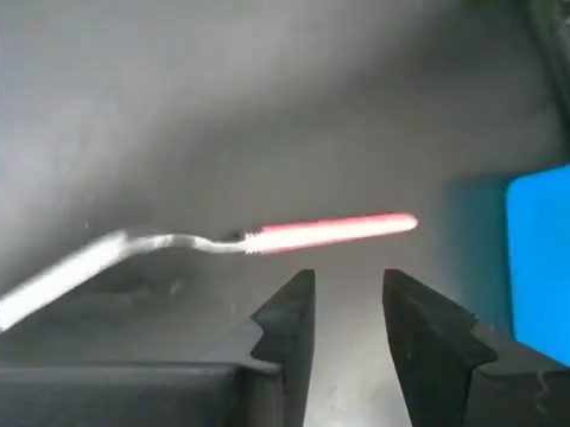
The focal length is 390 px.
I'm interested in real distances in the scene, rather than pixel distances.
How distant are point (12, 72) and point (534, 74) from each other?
1.152 feet

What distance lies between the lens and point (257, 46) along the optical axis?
7.56 inches

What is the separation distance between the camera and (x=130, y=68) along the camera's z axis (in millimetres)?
165

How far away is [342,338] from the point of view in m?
0.206

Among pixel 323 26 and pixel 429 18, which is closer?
pixel 323 26

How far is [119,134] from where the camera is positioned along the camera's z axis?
0.162 metres

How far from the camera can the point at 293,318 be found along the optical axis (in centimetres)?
7.3

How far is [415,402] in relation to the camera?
79 millimetres

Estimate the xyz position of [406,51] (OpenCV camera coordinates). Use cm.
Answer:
(7.7, -10.2, 23.8)

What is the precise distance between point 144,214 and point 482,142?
0.764 ft

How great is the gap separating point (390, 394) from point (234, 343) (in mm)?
190

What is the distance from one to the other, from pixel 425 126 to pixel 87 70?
0.190 metres

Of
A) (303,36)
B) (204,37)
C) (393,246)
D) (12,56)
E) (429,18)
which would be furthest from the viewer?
(429,18)

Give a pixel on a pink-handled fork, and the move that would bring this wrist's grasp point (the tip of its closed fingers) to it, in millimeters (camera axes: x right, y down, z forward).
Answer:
[251, 241], offset (-34, -7, 77)

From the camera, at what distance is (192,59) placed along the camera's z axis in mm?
177

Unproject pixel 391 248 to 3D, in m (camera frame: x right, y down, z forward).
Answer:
(0.064, 0.021, 0.225)

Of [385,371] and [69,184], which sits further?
[385,371]

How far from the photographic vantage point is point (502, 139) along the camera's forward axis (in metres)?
0.280
